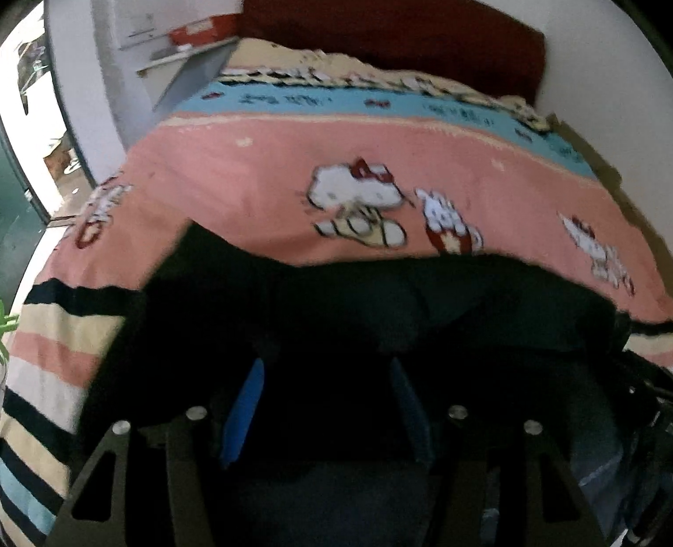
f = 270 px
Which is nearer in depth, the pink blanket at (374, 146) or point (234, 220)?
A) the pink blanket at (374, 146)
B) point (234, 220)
B
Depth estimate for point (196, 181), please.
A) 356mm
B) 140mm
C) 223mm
A
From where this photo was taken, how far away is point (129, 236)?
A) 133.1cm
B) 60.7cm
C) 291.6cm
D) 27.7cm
D
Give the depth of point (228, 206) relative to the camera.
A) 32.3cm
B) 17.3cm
A
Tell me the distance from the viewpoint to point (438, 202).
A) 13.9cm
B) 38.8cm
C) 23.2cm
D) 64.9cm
B
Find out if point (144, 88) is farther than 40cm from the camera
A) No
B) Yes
B
